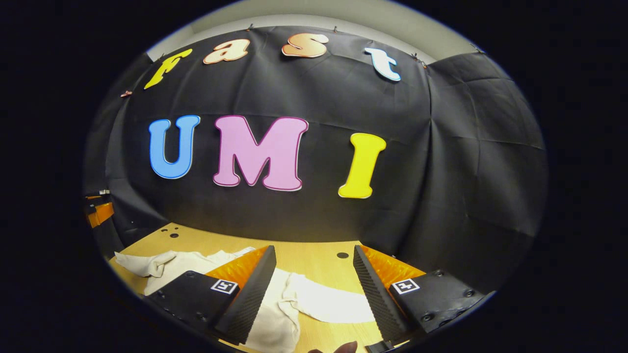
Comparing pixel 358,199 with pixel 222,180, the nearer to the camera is pixel 222,180.
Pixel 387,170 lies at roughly 733 millimetres from the camera.
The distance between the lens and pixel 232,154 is 570 millimetres.
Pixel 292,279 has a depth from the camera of 442 millimetres.
